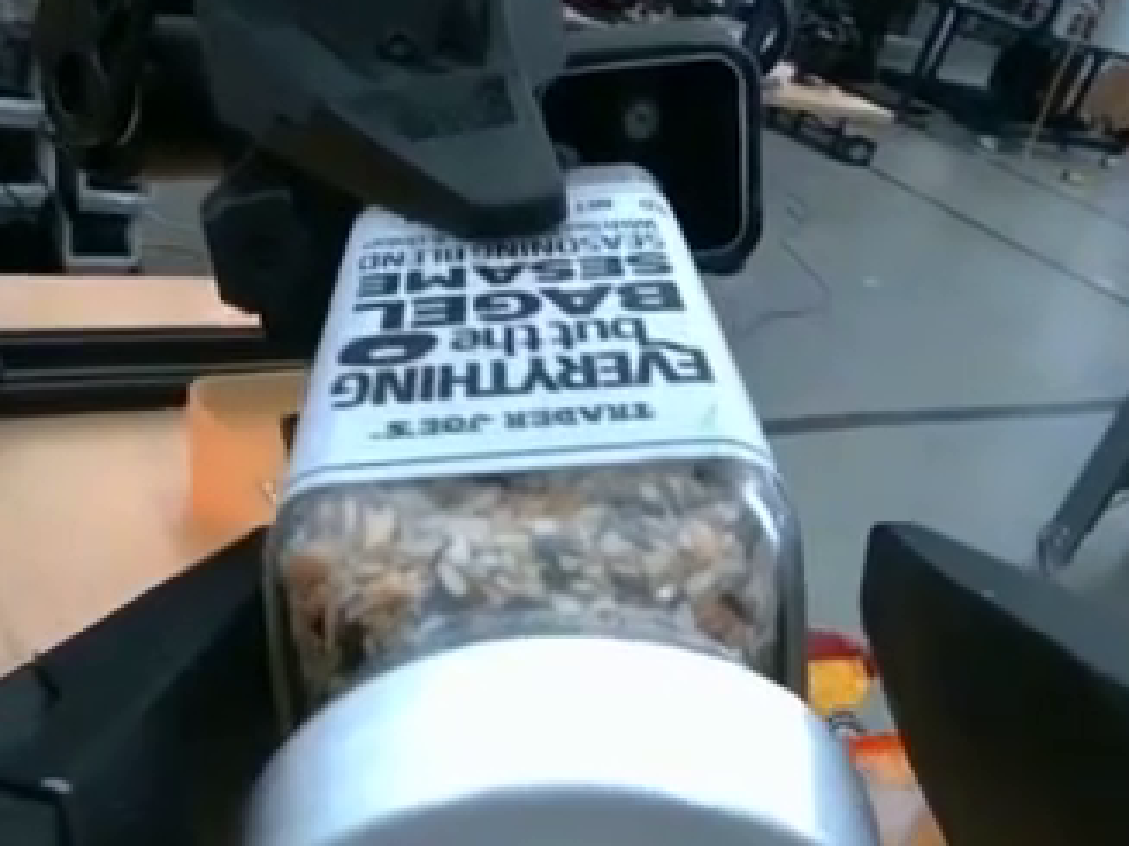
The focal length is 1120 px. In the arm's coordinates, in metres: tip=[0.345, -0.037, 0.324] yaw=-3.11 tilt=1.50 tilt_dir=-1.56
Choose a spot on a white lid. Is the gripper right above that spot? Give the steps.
White lid: pixel (557, 837)
Spot straight below the gripper: (582, 567)
Offset right in the image ≈ -0.007 m
Offset up in the image ≈ -0.044 m
Image right, in the arm's axes = (cos(yaw), sin(yaw)) = (cos(-3.11), sin(-3.11)) = (-1.000, -0.032)
Image up, in the arm's axes = (-sin(yaw), cos(yaw)) = (0.032, -1.000)
Move = offset right * image right + offset up * image up = -0.007 * (-1.000, -0.032) + (-0.044) * (0.032, -1.000) = (0.006, 0.044) m
New position = tip + move = (0.345, -0.037) + (0.006, 0.044) = (0.351, 0.007) m
Distance to move = sqrt(0.006^2 + 0.044^2) = 0.044 m
Lined up (within 0.02 m)? 0.044 >= 0.02, so no
